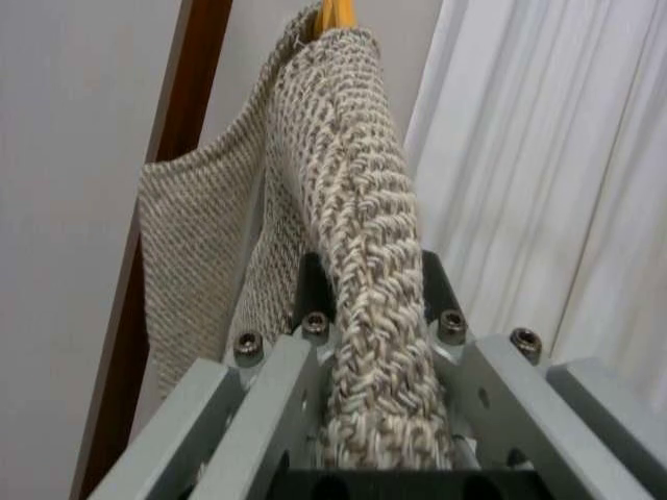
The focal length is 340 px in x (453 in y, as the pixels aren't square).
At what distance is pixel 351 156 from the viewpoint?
0.393 feet

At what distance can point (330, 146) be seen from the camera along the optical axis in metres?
0.125

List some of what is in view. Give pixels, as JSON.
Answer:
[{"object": "knit", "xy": [365, 271]}, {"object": "hanger", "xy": [334, 16]}]
